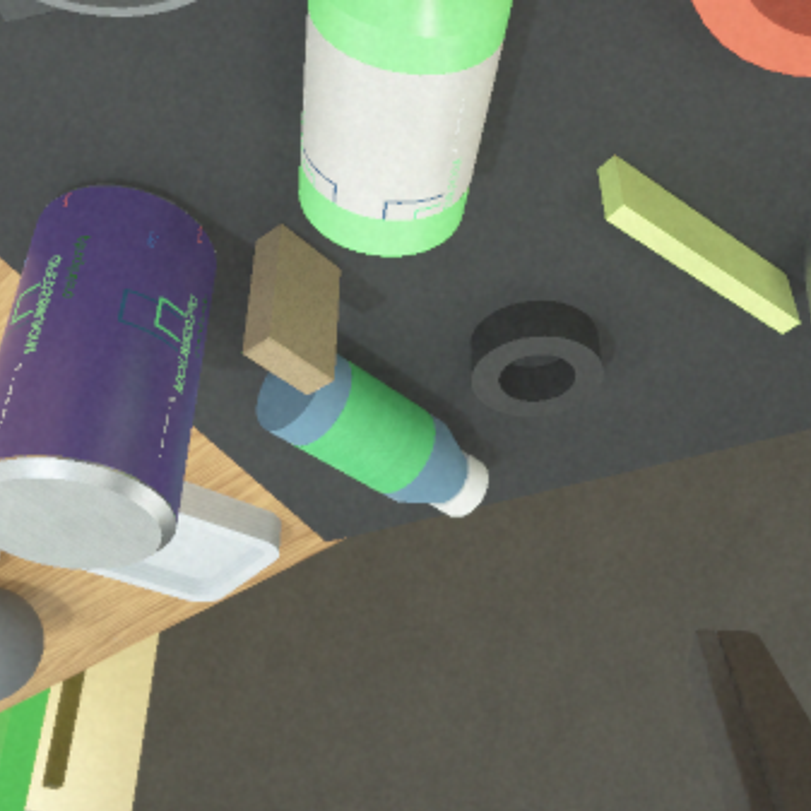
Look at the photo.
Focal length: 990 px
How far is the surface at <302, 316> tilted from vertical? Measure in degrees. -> 0 degrees.
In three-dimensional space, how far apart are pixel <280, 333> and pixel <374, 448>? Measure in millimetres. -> 94 millimetres.
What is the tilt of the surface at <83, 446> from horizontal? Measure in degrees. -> 90 degrees.
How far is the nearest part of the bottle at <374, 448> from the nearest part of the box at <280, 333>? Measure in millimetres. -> 24 millimetres.
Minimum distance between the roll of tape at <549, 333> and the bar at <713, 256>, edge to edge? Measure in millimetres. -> 56 millimetres.
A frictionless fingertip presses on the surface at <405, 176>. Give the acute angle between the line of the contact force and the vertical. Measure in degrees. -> 8 degrees.
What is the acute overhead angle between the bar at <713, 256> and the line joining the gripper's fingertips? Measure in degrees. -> 38 degrees.
